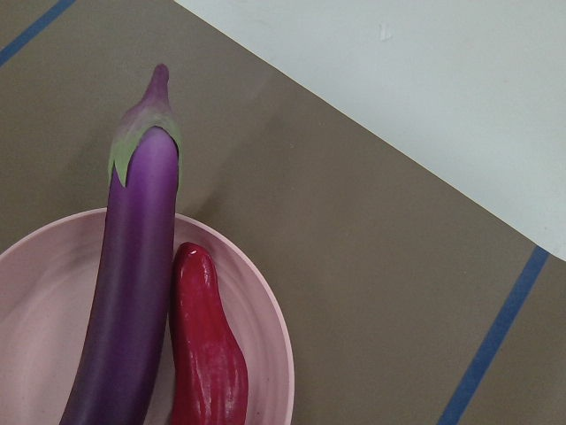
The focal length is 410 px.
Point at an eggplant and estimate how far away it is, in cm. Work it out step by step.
Location: (117, 372)
Endpoints: (103, 243), (172, 256)
Size in pixels = sqrt((172 - 103)^2 + (256 - 243)^2) = 70 px
True size: about 3.6 cm
Depth = focal length * true size / size in pixels = 410 * 3.6 / 70 = 21.1 cm
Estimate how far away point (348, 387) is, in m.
0.255
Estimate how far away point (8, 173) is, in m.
0.286
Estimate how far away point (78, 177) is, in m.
0.287
